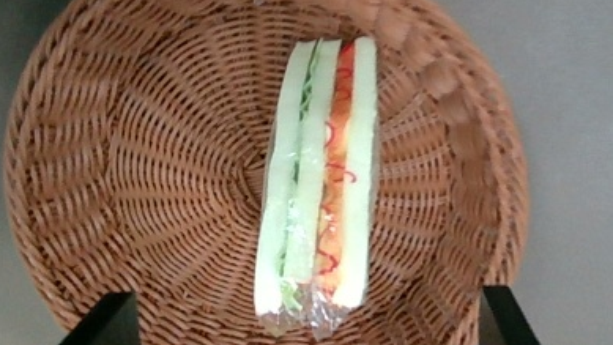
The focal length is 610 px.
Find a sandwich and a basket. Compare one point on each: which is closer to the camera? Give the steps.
Sandwich: pixel (317, 186), depth ~ 28.8 cm
Basket: pixel (120, 186), depth ~ 38.2 cm
Compare the depths: 28.8 < 38.2
Answer: sandwich
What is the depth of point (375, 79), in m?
0.325
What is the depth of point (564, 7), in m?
0.358
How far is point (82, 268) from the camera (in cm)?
36.8
